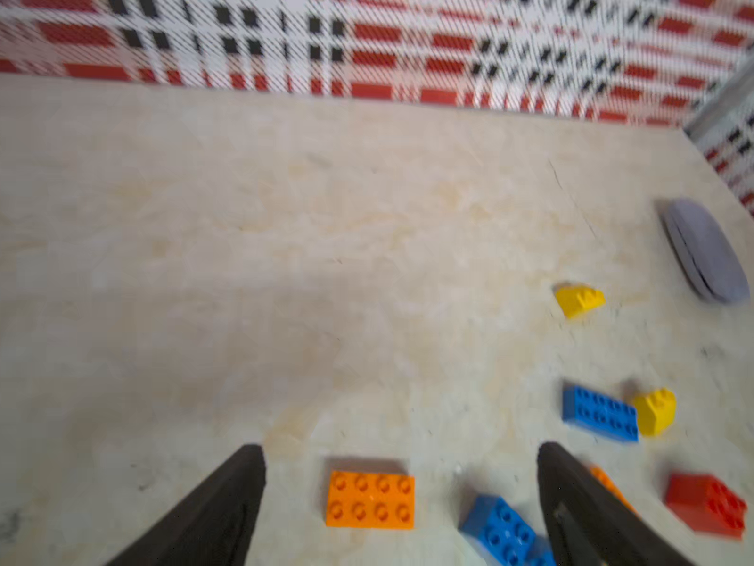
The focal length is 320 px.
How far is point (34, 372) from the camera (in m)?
0.241
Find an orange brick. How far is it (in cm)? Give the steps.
Position in the image: (370, 500)
Opposite edges: (327, 498), (415, 502)
Size in the image = √((415 - 327)² + (502 - 498)²) = 88 px
Actual size ≈ 6.4 cm
Depth = focal length × actual size / size in the image = 320 × 6.4 / 88 = 23.3 cm
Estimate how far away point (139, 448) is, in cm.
23.2
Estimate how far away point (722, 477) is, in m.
0.309
